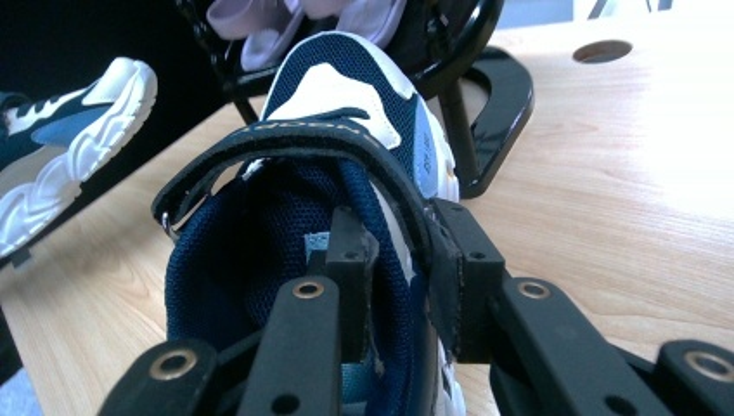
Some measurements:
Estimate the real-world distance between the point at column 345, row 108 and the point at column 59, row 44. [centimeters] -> Somewhere around 101.6 cm.
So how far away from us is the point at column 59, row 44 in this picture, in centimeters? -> Approximately 83.1 cm.
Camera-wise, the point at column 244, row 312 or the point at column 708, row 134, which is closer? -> The point at column 244, row 312 is nearer.
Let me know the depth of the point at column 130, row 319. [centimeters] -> The point at column 130, row 319 sits about 31.3 cm away.
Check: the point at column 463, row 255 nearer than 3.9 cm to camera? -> No.
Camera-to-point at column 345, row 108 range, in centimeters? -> I'd estimate 14.3 cm.
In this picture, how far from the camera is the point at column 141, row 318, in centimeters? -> 31.1 cm from the camera.
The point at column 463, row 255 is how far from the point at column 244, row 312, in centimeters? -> Best guess: 8.0 cm.
